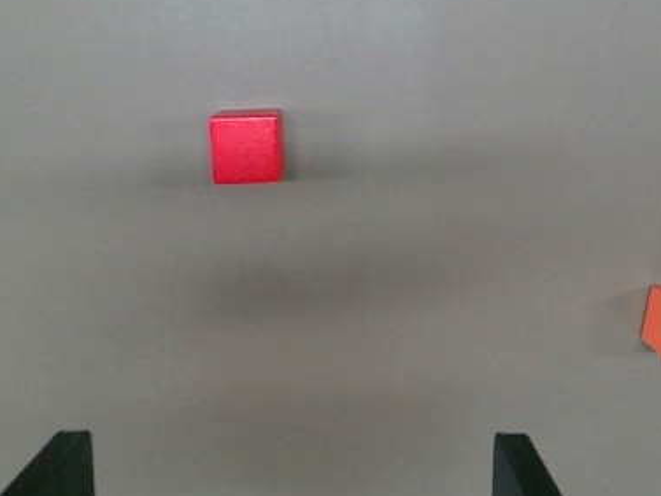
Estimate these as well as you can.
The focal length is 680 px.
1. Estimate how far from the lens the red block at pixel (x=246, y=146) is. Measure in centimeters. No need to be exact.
around 49 centimeters
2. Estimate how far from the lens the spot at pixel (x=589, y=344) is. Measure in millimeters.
around 594 millimeters
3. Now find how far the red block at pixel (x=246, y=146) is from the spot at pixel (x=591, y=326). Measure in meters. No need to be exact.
around 0.33 meters
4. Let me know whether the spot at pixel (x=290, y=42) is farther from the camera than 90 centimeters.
no
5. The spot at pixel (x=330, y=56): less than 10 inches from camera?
no
